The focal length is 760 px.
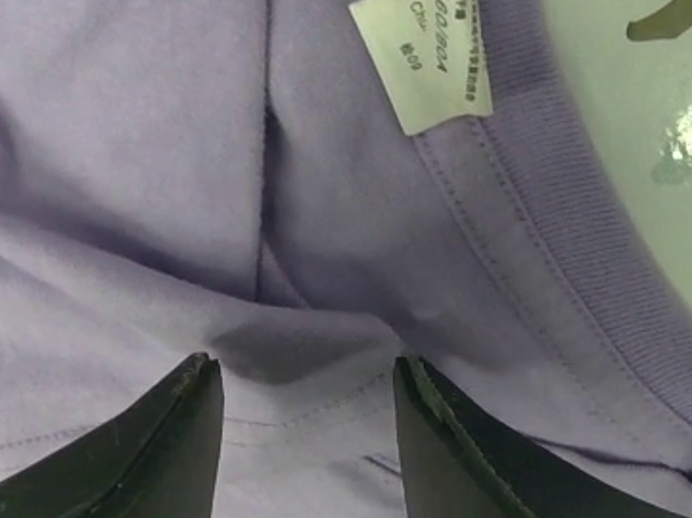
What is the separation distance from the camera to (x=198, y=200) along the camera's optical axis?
0.482 feet

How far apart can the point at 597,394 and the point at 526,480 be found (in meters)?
0.075

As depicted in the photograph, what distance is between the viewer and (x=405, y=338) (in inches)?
6.06

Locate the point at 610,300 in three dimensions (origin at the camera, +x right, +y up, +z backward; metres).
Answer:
(0.049, -0.008, -0.143)

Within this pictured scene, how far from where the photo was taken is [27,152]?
155 mm

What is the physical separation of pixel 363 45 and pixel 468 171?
0.029 metres

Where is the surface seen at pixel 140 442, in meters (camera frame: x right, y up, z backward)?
(-0.026, -0.024, -0.095)

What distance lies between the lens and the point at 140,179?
0.488 ft

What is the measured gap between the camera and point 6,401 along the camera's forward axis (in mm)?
179

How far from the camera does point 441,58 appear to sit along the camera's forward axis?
0.129m

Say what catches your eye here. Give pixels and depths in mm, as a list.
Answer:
- ribbed collar (587, 288): 143 mm

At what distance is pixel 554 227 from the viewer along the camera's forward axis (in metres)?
0.140

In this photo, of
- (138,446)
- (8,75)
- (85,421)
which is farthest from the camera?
(85,421)

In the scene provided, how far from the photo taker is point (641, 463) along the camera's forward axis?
0.517 feet

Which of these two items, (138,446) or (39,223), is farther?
(39,223)

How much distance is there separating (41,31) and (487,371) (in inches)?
4.30

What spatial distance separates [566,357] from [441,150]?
0.161 ft

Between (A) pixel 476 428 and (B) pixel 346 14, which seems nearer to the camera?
(A) pixel 476 428
